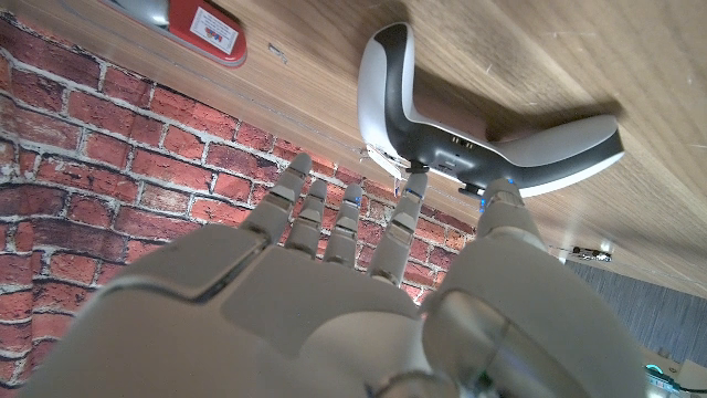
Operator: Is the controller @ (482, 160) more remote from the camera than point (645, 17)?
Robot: yes
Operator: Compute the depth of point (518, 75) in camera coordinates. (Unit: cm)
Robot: Approximately 13.6 centimetres.
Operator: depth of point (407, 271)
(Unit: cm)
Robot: Close to 77.9 centimetres.
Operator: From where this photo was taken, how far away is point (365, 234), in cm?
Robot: Its depth is about 74.5 centimetres.
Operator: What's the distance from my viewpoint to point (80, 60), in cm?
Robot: Roughly 53.2 centimetres.
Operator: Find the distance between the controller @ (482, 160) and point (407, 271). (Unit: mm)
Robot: They're about 661 millimetres apart.
